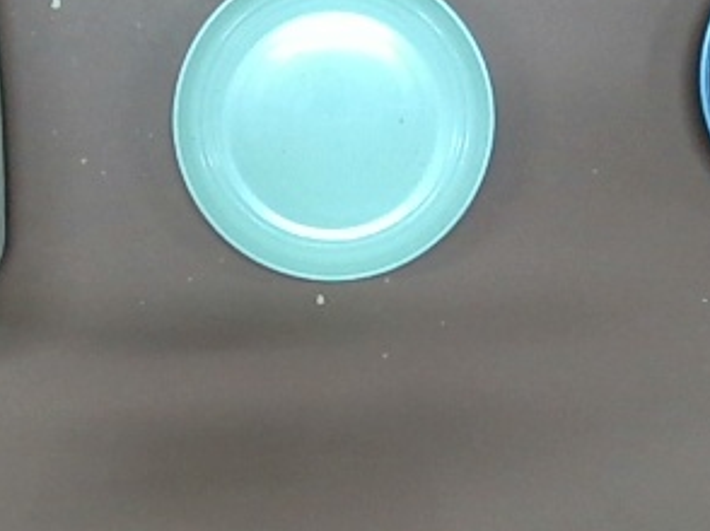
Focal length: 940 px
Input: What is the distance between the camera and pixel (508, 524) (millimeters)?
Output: Somewhere near 662 mm.
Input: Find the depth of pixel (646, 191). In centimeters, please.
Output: That's 62.4 cm.
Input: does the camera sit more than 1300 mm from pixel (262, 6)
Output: No
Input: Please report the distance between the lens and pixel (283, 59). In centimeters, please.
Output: Close to 57.9 cm.
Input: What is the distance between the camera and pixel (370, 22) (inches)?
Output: 22.7 in or so.
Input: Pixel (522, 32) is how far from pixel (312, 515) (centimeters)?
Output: They're about 35.2 cm apart.
